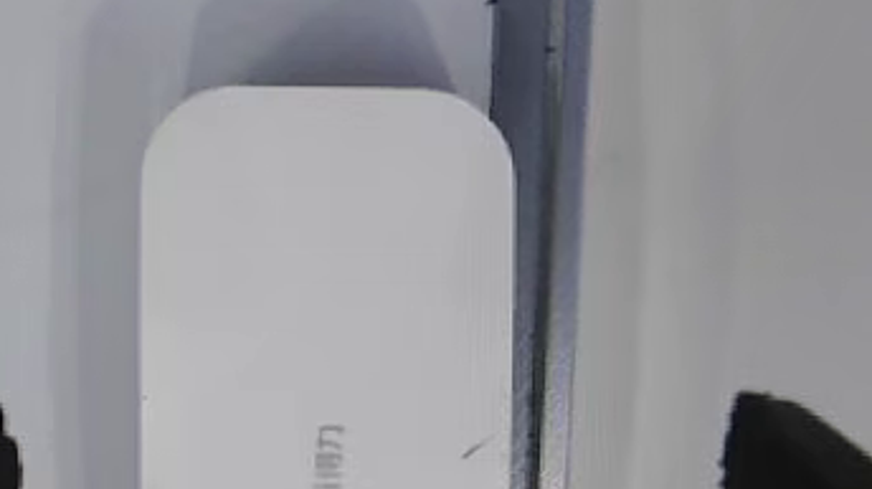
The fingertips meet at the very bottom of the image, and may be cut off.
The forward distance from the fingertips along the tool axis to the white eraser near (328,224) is 9 centimeters.
